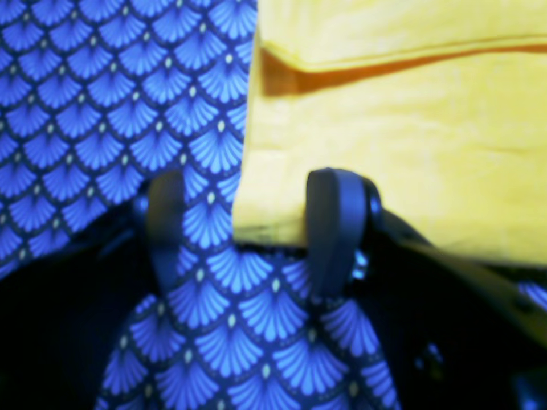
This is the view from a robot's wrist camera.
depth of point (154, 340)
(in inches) About 6.1 in
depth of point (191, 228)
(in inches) About 6.3 in
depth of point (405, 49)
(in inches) About 6.0 in
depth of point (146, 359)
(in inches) About 6.1 in
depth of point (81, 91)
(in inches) About 7.4 in
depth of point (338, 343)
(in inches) About 5.6 in
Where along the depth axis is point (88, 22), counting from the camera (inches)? About 7.7 in
